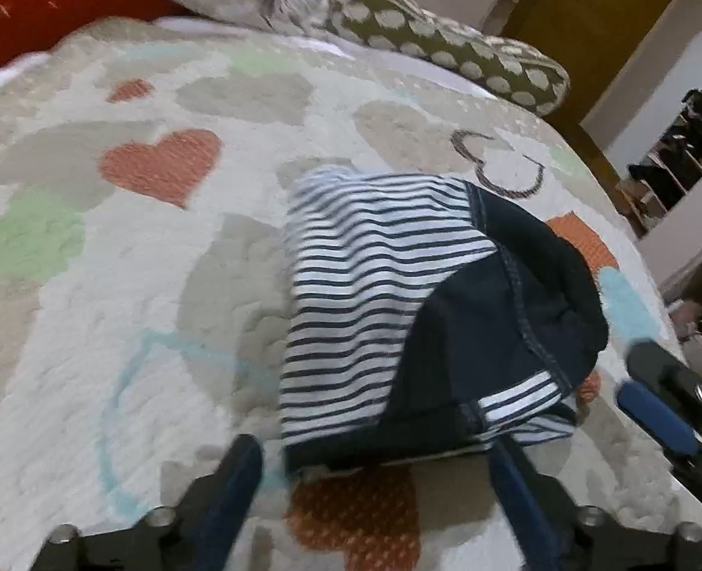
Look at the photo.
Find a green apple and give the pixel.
can't see any green apple
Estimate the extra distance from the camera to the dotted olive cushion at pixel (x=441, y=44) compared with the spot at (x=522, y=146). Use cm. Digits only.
7.5
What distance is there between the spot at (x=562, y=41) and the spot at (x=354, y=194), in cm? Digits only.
283.0
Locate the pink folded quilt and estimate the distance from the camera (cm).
no pink folded quilt in this image
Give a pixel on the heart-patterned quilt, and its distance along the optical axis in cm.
(x=73, y=326), 14.9 cm
